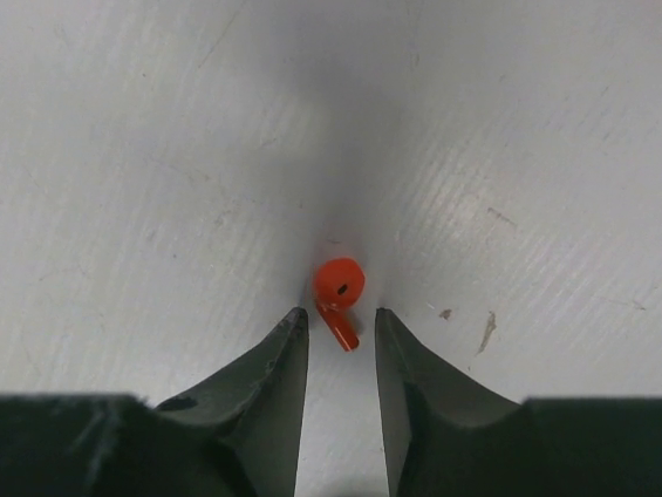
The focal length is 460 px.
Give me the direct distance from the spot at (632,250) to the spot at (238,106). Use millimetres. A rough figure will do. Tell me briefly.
Approximately 130 mm.
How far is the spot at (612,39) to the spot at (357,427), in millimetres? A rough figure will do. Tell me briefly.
My estimate is 147 mm.
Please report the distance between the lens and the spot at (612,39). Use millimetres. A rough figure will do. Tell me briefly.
Roughly 124 mm.
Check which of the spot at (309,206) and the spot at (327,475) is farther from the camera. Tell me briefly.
It's the spot at (327,475).
